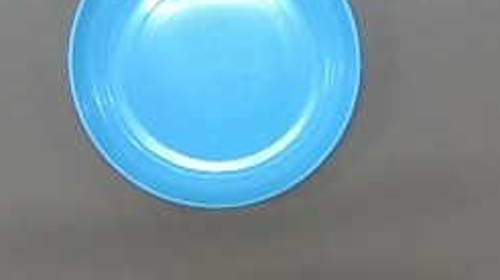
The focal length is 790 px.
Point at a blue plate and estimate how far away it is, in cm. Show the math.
Location: (216, 59)
Edge pixels: (70, 62), (360, 62)
Span in pixels = 360 - 70 = 290 px
Physical span: about 19.7 cm
Distance = focal length * physical span / span in pixels = 790 * 19.7 / 290 = 53.7 cm
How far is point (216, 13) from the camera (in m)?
0.542
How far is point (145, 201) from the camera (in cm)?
57.0
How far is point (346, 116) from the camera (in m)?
0.545
